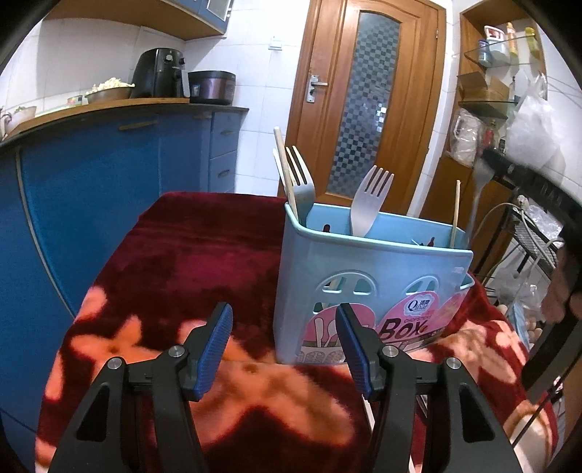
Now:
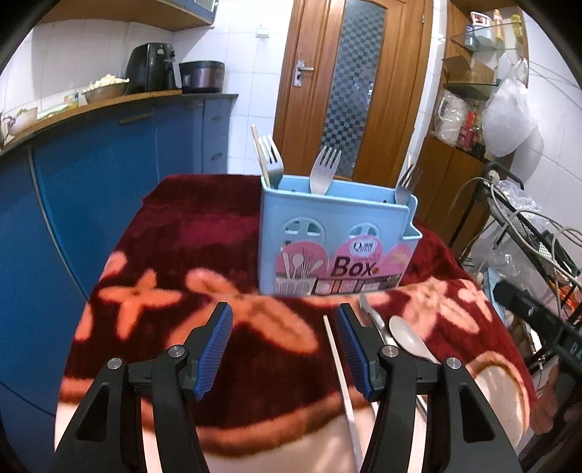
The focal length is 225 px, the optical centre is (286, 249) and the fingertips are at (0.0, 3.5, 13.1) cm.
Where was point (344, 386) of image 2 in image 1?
out of view
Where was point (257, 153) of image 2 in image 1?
[281, 170]
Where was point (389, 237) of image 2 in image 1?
[446, 289]
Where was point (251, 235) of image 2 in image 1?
[266, 277]
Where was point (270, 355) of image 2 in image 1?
[294, 451]
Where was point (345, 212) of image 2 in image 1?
[404, 263]
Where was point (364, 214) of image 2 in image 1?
[426, 264]
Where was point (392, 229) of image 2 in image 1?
[451, 279]
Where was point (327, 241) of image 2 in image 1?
[378, 301]
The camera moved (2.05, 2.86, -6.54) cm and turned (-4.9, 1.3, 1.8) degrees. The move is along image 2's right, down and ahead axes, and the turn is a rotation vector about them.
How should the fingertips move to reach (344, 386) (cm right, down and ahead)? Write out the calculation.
Same point in image 1: out of view, so can't triangulate
Depth by eye ≈ 15.4 cm
Right of the camera ≈ 4.7 cm
Down from the camera ≈ 11.1 cm
From the fingertips = (right, down, depth) - fingertips = (4.7, 11.1, 15.4) - (0.0, 3.5, 13.1) = (4.7, 7.6, 2.3) cm
Would closing now pinch that exact spot? no
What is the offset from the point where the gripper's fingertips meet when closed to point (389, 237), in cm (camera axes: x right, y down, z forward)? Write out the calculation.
Same point in image 1: (446, 289)
Lens distortion: too large to triangulate
Depth by eye ≈ 21.6 cm
Right of the camera ≈ 10.6 cm
Down from the camera ≈ -1.3 cm
From the fingertips = (right, down, depth) - fingertips = (10.6, -1.3, 21.6) - (0.0, 3.5, 13.1) = (10.6, -4.8, 8.5) cm
Would closing now pinch that exact spot? no
